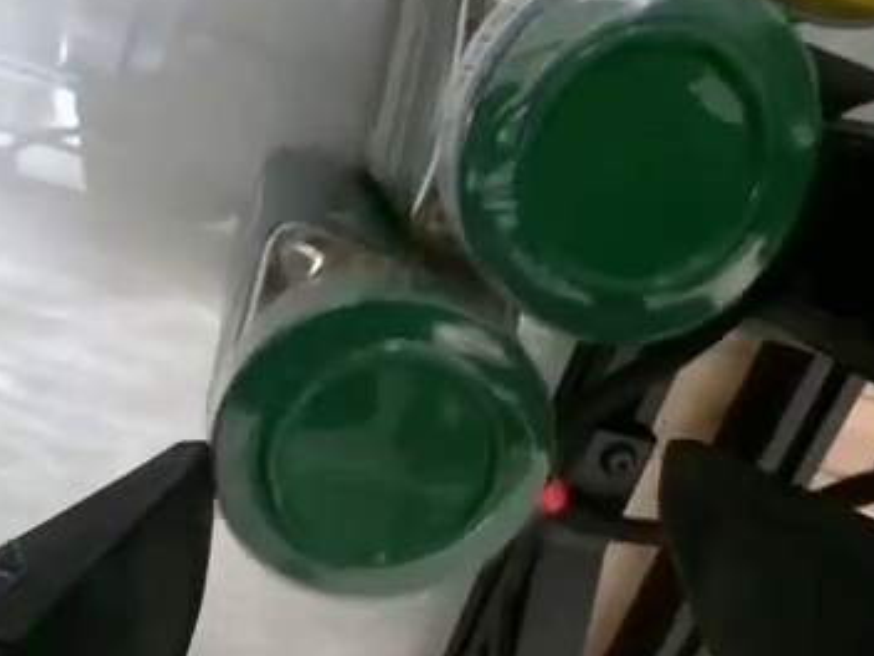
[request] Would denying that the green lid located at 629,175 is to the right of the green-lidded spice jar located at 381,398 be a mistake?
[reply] yes
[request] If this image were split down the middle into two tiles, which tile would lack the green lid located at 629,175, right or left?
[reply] left
